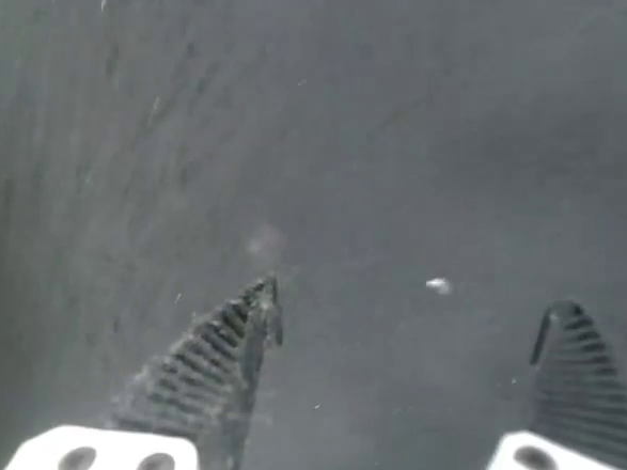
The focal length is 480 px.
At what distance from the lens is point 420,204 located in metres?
0.224

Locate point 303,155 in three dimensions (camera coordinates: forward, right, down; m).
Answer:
(0.218, -0.004, -0.036)

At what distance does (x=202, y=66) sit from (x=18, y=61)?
0.079m

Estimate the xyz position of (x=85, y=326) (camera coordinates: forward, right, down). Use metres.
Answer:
(0.248, -0.115, 0.046)

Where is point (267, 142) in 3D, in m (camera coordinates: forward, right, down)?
(0.217, -0.021, -0.041)

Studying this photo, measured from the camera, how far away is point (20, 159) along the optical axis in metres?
0.222

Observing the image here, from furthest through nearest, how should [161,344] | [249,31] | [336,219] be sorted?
1. [161,344]
2. [336,219]
3. [249,31]

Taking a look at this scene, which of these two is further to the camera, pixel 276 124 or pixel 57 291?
pixel 57 291

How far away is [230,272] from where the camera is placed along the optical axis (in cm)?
23.7

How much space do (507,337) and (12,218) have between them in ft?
0.809

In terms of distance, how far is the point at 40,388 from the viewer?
261mm

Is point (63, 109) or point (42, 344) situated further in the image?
point (42, 344)

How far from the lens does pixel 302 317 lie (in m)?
0.243

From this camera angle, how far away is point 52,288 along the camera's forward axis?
0.242 m

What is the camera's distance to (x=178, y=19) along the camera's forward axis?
0.202m

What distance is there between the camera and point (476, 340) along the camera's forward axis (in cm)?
24.4

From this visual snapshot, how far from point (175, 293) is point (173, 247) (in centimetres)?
2.4

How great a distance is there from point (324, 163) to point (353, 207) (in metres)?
0.024

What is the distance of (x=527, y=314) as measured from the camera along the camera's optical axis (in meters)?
0.239

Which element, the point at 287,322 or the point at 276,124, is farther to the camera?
the point at 287,322

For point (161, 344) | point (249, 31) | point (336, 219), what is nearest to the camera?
point (249, 31)

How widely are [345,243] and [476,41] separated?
0.104 m

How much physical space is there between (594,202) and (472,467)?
0.509 feet
